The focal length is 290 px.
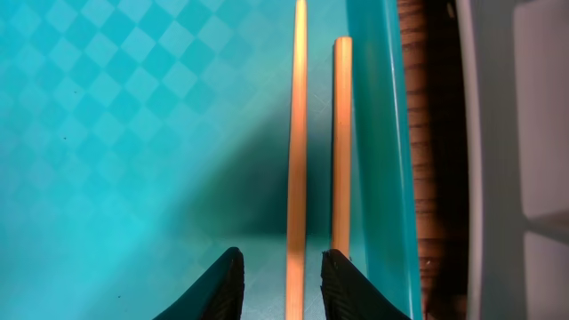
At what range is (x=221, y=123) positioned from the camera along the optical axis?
0.409ft

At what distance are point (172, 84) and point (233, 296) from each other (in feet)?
0.299

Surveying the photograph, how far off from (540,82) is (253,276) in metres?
0.115

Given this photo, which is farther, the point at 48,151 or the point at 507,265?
the point at 48,151

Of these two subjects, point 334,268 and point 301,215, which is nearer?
point 334,268

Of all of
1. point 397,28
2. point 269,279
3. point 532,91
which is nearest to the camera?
point 532,91

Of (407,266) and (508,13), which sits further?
(407,266)

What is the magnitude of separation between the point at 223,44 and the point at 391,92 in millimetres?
72

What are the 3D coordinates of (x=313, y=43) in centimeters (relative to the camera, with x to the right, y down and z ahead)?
(1.3, -4.8, 12.0)

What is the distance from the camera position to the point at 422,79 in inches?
4.67

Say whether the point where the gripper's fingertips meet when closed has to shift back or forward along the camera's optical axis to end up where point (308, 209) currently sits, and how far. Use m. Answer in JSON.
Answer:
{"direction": "forward", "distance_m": 0.027}

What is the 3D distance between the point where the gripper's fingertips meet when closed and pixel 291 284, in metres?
0.031

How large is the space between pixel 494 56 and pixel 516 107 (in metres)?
0.015

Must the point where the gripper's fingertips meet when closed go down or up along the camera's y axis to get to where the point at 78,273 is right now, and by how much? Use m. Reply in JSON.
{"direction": "down", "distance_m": 0.019}

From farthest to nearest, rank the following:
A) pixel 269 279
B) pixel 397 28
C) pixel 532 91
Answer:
pixel 269 279 → pixel 397 28 → pixel 532 91

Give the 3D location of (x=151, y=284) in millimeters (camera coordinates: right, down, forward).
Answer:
(-59, 57, 129)

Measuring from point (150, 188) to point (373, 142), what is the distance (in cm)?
9.8

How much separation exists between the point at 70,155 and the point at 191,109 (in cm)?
6.2

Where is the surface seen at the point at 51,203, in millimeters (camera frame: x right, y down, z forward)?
(-108, 21, 133)

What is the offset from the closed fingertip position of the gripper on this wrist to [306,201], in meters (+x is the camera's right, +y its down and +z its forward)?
(0.010, -0.017, 0.026)

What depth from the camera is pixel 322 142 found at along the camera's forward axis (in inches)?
4.75

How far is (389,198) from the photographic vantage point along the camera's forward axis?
0.109 metres

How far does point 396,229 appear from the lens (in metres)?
0.108

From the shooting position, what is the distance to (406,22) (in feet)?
0.388

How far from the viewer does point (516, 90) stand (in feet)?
0.229

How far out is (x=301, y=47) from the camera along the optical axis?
0.388 feet

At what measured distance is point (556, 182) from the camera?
63 mm
